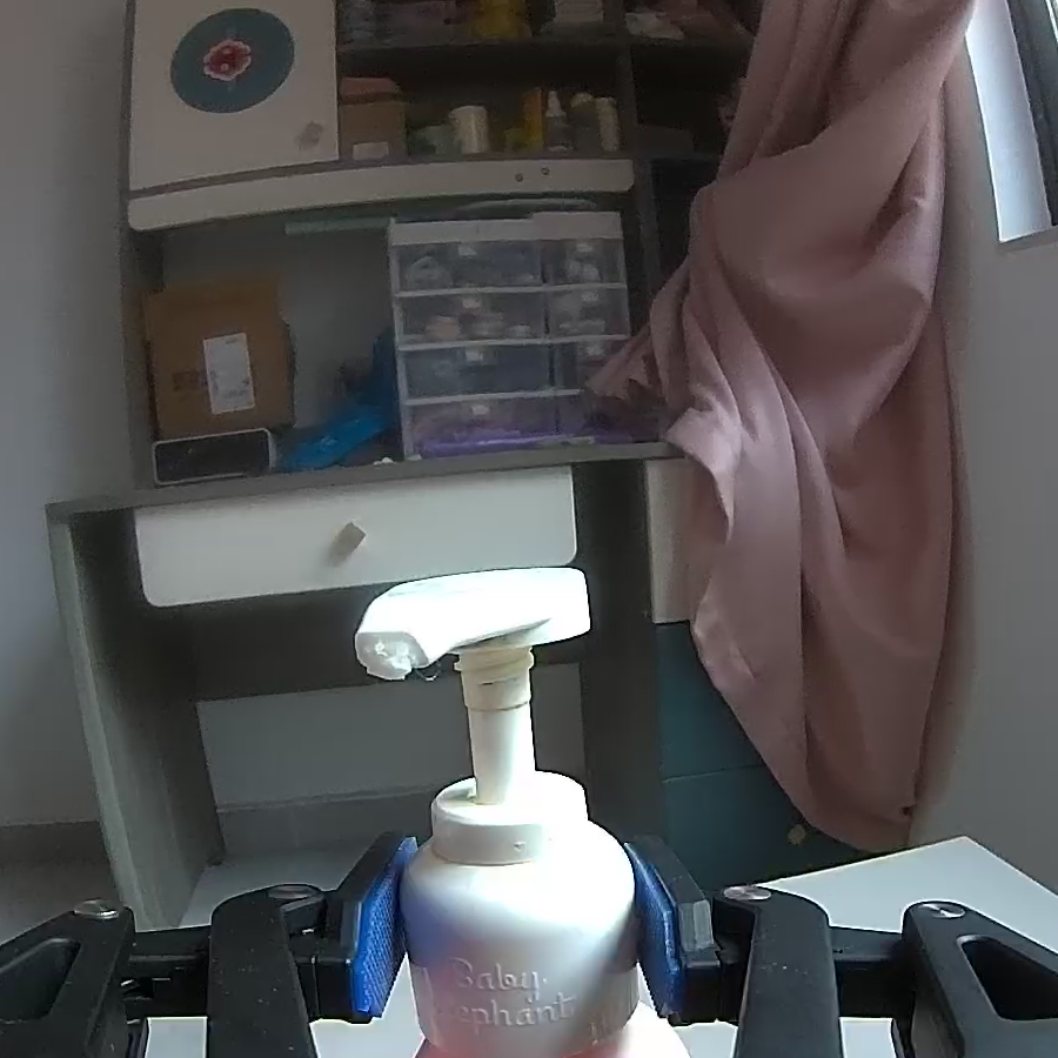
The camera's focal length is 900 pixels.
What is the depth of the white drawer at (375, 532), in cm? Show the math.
True span ≈ 61.2 cm
Opposite edges: (139, 558), (573, 512)
Apparent span = √((573 - 139)² + (558 - 512)²) = 436 px
Distance from the camera = focal length · true span / apparent span = 900 · 61.2 / 436 = 126.3 cm
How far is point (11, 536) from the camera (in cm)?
171.0
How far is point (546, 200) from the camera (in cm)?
154.4
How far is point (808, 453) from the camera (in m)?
1.235
